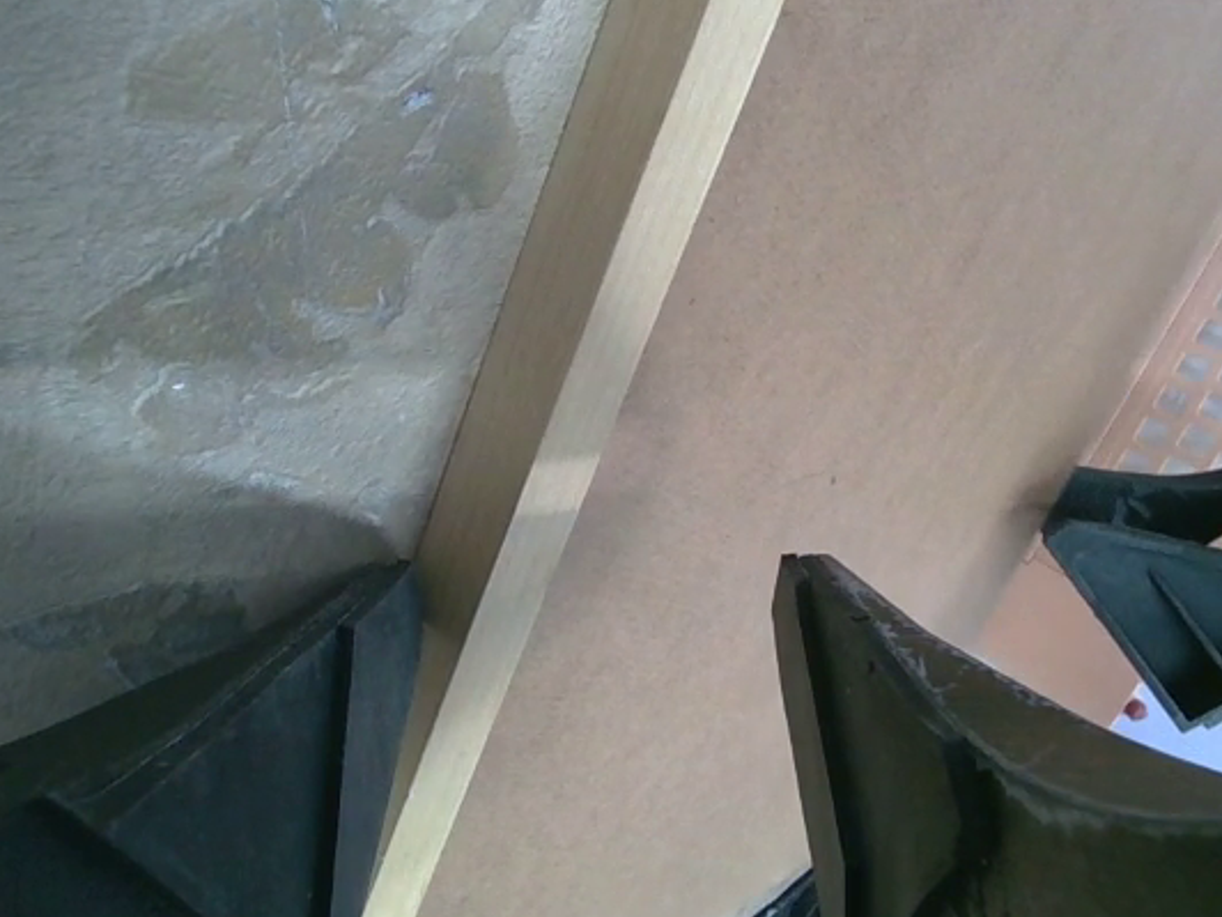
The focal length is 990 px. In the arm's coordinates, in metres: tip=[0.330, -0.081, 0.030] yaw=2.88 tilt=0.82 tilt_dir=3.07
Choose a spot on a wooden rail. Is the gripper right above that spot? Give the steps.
Wooden rail: pixel (625, 309)
Going straight down, the gripper lands at: (549, 540)
Offset right in the image ≈ 0.016 m
Offset up in the image ≈ 0.035 m
Image right, in the arm's axes = (cos(yaw), sin(yaw)) = (cos(2.88), sin(2.88)) = (-0.966, 0.259)
Image up, in the arm's axes = (-sin(yaw), cos(yaw)) = (-0.259, -0.966)
Move = offset right · image right + offset up · image up = 0.016 · (-0.966, 0.259) + 0.035 · (-0.259, -0.966) = (-0.025, -0.030) m
New position = tip + move = (0.330, -0.081) + (-0.025, -0.030) = (0.305, -0.111) m
Distance to move = √((-0.025)² + (-0.030)²) = 0.039 m
Lined up (within 0.02 m)? 0.039 ≥ 0.02, so no
